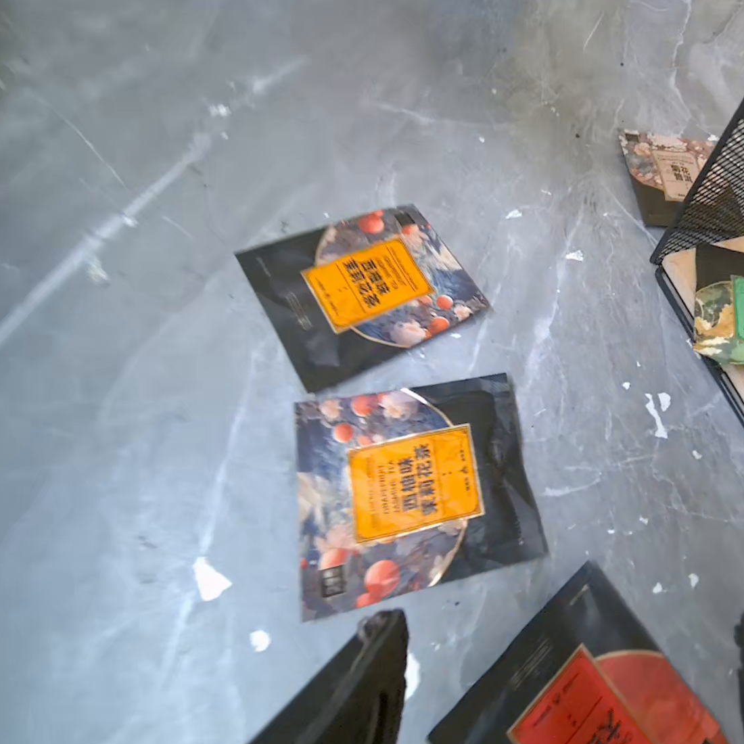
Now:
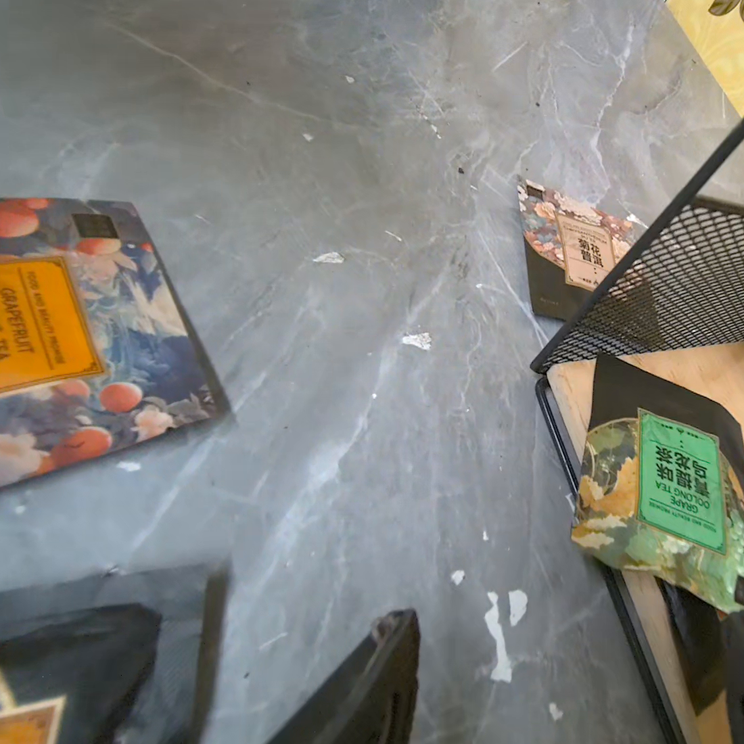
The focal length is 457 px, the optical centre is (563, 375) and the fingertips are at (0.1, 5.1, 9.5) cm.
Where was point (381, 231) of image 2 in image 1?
[538, 191]
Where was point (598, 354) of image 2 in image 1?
[697, 244]
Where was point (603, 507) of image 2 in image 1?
[712, 333]
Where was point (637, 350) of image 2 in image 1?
[726, 237]
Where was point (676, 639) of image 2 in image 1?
out of view
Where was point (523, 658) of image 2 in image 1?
[673, 427]
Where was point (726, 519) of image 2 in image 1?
out of view
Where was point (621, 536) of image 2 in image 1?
[726, 348]
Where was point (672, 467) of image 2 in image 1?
out of view
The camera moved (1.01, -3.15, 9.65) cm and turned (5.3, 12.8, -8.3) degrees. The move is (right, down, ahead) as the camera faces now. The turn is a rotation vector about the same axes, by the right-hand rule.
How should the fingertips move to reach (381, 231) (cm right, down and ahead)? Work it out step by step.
Match in image 1: (538, 191)
Lens distortion: small
With the camera's turn undone = (538, 191) rotated by (-5.3, -12.8, 8.3) degrees = (460, 225)
Shift in x = 460 − 381 = 79 px
Pixels from centre = 460 − 563 = -103 px
Depth = (focal length × move right − pixels from centre × move ahead) ÷ shift = (457 × 1.01 − (-103) × 9.65) ÷ 79 = (461.57 − (-993.95)) ÷ 79 = 1455.52 ÷ 79 = 18.4 cm
Right of the camera ≈ -7.4 cm
Down from the camera ≈ -5.5 cm
From the fingertips = (right, down, depth) − fingertips = (-7.4, -5.5, 18.4) − (0.1, 5.1, 9.5) = (-7.5, -10.6, 8.9) cm
Between the fingers? no
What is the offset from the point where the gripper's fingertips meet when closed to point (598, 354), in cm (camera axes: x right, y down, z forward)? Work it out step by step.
Match in image 1: (697, 244)
Lens distortion: small, but non-square pixels can throw off triangulation
Estimated depth ≈ 20.3 cm
Right of the camera = (x − centre x) × depth ÷ focal length = (598 − 563) × 20.3 ÷ 457 = 1.6 cm
Down from the camera = (y − centre y) × depth ÷ focal length = (354 − 375) × 20.3 ÷ 457 = -0.9 cm
From the fingertips = (right, down, depth) − fingertips = (1.6, -0.9, 20.3) − (0.1, 5.1, 9.5) = (1.5, -6.0, 10.8) cm
Between the fingers? no
